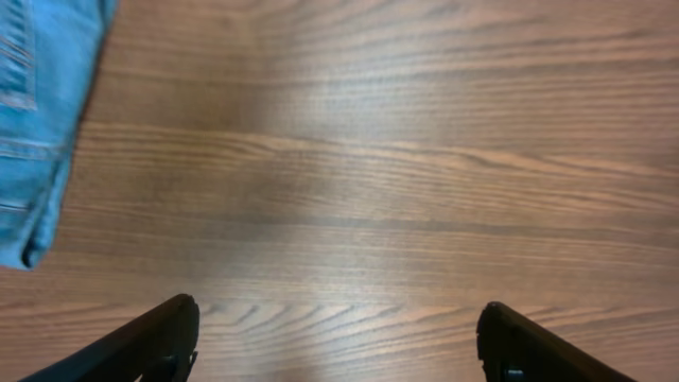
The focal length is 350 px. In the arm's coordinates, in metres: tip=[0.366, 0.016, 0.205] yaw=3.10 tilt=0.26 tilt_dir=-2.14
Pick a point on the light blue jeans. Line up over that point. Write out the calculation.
Light blue jeans: at (53, 30)
Spot straight below the gripper: (307, 173)
Error right in the picture: about -0.167 m
Error up in the picture: about 0.104 m
Picture right, in the arm's axes = (cos(yaw), sin(yaw)) = (cos(3.10), sin(3.10)) = (-0.999, 0.042)
Picture up, in the arm's axes = (-sin(yaw), cos(yaw)) = (-0.042, -0.999)
Move = error right * picture right + error up * picture up = -0.167 * (-0.999, 0.042) + 0.104 * (-0.042, -0.999) = (0.162, -0.111) m
Goal = tip + move = (0.366, 0.016) + (0.162, -0.111) = (0.528, -0.095) m
Length of the move = sqrt(0.162^2 + (-0.111)^2) = 0.196 m
Lined up already (within 0.02 m)? 0.196 >= 0.02, so no
